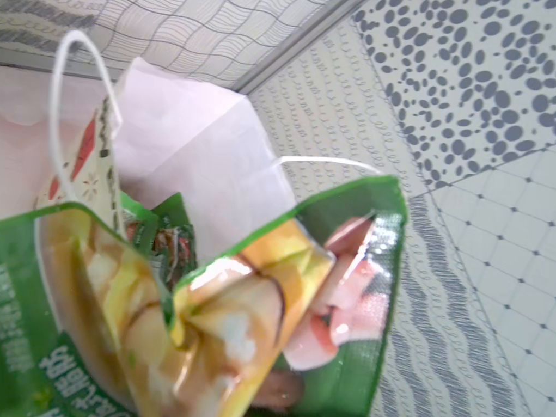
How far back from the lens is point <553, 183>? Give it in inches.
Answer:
Approx. 22.5 inches
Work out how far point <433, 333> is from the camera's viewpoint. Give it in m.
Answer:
Approx. 0.672 metres
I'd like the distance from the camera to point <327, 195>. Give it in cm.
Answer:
Approx. 8.6 centimetres
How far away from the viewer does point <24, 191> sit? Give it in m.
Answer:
Approx. 0.382 metres
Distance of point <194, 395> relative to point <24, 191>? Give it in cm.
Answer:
Approx. 42.4 centimetres
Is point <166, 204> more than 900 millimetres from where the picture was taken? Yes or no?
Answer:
No
